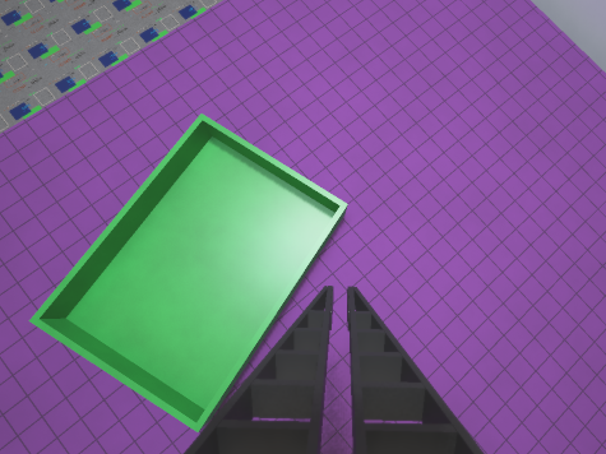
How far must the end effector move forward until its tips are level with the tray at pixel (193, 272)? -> The tray at pixel (193, 272) is 13.4cm ahead.
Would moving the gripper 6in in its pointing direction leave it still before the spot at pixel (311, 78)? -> yes
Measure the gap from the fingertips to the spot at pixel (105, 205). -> Around 27.7cm to the spot at pixel (105, 205).
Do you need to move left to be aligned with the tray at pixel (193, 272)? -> yes
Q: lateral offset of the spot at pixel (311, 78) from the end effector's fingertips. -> 3.3cm left or so.
